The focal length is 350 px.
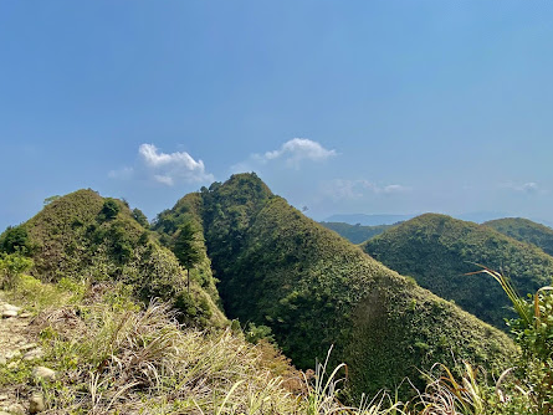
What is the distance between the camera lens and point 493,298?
5445 cm

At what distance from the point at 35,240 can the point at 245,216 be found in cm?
4855

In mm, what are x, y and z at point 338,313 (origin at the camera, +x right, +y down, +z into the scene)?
(6497, 11636, 38328)

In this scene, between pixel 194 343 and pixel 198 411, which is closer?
pixel 198 411

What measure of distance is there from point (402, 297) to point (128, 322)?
1430 inches

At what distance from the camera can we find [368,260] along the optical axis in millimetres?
44264

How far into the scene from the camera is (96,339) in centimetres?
318

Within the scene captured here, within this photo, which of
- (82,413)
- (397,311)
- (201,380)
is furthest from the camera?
(397,311)

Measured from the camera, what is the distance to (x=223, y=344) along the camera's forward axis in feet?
11.4

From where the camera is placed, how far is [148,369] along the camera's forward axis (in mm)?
3031

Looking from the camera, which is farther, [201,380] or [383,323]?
[383,323]

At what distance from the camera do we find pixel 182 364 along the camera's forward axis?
10.2ft

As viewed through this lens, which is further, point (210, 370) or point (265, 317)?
point (265, 317)

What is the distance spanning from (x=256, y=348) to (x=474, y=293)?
61.2 m

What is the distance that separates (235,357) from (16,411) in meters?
1.88

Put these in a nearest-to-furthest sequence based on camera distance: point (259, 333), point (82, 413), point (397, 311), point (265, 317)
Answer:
point (82, 413)
point (259, 333)
point (397, 311)
point (265, 317)

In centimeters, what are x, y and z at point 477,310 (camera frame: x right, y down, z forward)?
(2883, 1530, 5433)

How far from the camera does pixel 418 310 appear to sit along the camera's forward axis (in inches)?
1362

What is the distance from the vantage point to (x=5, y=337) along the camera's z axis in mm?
3748

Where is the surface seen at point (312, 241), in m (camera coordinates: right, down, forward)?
(4.83, 5.15, 51.06)

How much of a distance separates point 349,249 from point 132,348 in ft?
147

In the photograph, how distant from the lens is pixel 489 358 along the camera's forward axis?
1202 inches

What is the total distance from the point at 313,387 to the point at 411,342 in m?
33.7
